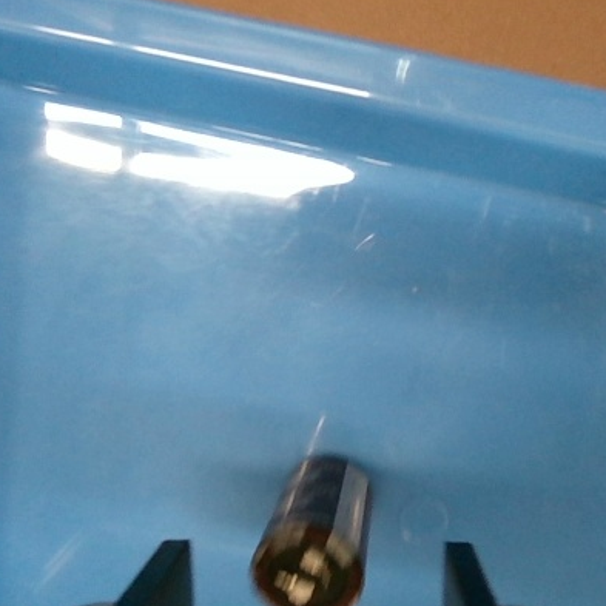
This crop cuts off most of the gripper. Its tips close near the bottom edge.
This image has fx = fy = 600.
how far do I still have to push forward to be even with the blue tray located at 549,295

2.0 centimetres

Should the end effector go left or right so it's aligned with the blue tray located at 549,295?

right

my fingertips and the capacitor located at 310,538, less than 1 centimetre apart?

nope

